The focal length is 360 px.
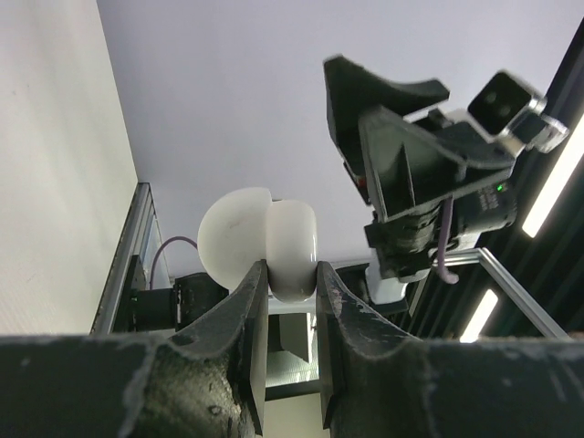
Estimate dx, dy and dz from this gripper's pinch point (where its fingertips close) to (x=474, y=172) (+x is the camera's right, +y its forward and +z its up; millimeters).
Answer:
(124, 96, 51)

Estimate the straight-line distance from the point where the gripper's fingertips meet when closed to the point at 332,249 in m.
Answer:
0.85

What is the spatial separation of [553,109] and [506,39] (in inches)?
63.10

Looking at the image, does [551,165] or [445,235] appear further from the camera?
[551,165]

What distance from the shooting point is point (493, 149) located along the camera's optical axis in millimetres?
243

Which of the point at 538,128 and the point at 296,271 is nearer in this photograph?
the point at 296,271

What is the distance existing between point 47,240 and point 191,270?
2.049ft

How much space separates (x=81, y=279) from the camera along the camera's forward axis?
1.274ft

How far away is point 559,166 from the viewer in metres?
1.89

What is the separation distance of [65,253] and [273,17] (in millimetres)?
502

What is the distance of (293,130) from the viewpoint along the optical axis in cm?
75.0

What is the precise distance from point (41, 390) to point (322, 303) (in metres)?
0.07

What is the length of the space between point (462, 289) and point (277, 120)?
2461mm

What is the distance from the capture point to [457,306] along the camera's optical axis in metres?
2.80

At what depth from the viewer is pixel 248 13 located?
0.60 m

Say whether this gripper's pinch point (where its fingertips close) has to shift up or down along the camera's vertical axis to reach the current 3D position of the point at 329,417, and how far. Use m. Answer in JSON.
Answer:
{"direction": "down", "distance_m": 0.018}

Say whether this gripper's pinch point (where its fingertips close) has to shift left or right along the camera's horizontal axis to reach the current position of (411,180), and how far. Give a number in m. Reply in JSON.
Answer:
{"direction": "right", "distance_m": 0.079}

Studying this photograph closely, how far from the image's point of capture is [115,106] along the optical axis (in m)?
0.56

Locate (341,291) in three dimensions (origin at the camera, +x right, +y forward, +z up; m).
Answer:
(0.013, 0.105, -0.022)

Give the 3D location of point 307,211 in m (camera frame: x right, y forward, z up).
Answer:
(0.004, 0.142, 0.003)

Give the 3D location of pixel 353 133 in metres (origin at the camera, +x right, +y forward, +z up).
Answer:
(0.045, 0.284, 0.067)

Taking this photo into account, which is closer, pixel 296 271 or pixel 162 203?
pixel 296 271

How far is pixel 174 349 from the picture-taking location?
34mm

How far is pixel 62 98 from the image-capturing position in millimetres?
369

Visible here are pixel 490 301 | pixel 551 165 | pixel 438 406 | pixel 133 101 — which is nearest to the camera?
pixel 438 406

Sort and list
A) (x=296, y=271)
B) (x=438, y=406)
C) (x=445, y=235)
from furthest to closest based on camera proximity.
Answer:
(x=445, y=235)
(x=296, y=271)
(x=438, y=406)

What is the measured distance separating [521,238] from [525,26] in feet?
5.90
